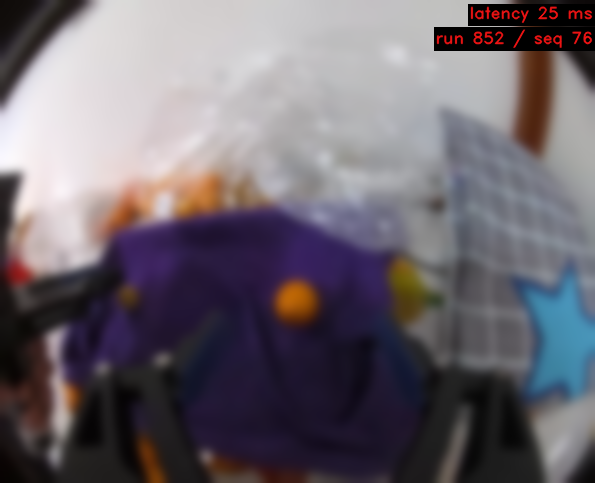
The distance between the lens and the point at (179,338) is 17.4 cm.
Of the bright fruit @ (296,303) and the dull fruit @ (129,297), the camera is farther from the dull fruit.
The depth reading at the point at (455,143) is 18.4 cm.
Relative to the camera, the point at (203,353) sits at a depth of 7.7 cm.
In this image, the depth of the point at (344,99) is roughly 17.9 cm.
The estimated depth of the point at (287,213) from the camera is 20.7 cm.
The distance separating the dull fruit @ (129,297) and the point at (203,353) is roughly 18.4 cm.
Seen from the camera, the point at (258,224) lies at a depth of 22.0 cm.
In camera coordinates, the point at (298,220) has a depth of 20.2 cm.
